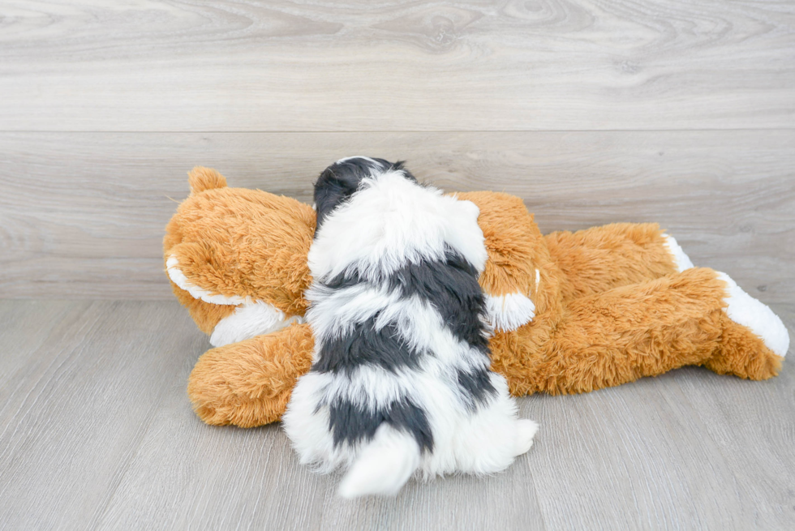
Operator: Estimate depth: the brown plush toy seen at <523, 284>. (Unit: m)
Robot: Roughly 0.655 m.
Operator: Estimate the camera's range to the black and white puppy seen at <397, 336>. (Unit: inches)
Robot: Roughly 23.2 in.
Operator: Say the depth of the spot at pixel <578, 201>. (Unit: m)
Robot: Roughly 0.832 m.
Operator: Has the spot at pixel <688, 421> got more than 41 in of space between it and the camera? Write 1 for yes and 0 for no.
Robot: 0
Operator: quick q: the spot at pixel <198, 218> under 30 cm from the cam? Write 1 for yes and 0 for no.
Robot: 0
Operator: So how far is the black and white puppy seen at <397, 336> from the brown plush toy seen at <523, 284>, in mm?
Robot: Roughly 139 mm.
